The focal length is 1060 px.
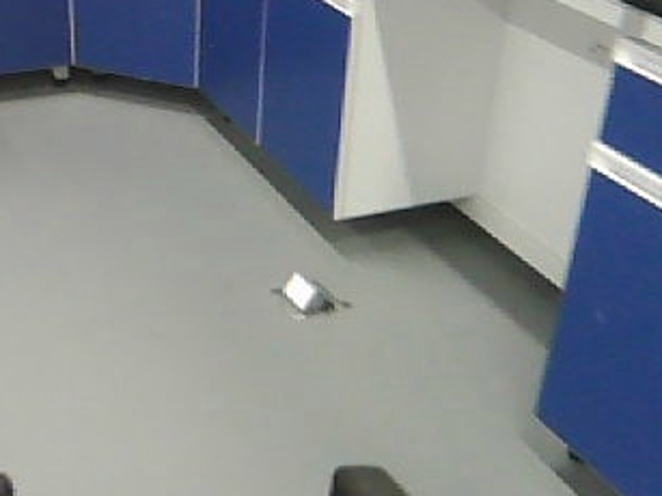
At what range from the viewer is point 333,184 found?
224.7cm

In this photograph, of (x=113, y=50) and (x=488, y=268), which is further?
(x=113, y=50)

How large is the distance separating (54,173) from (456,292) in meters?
0.986

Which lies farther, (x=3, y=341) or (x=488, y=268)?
(x=488, y=268)

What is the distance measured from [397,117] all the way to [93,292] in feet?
2.311

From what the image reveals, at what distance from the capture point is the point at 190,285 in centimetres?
209.3

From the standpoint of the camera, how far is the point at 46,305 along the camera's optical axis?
1.983 metres

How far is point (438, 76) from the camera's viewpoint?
2191 millimetres

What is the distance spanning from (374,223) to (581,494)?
2.854ft

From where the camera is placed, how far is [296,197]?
8.048 feet

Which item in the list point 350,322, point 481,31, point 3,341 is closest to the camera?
point 3,341

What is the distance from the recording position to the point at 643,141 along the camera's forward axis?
141.9 cm

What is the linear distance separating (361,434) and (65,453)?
1.557 feet

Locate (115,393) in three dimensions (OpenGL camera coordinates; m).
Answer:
(-0.361, -0.246, -1.767)

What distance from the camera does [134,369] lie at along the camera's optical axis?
5.999 feet

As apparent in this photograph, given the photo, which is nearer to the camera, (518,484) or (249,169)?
(518,484)

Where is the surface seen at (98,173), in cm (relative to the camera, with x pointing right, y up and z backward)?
(-54.9, 17.9, -249.4)

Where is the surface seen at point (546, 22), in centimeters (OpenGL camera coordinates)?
(39.7, 42.1, -210.1)

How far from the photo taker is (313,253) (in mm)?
2239

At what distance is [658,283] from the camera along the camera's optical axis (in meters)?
1.438

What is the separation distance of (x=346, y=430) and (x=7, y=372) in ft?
1.924

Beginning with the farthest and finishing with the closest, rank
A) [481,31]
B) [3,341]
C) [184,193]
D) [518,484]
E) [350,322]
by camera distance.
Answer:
[184,193], [481,31], [350,322], [3,341], [518,484]

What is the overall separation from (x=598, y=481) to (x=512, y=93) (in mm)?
859
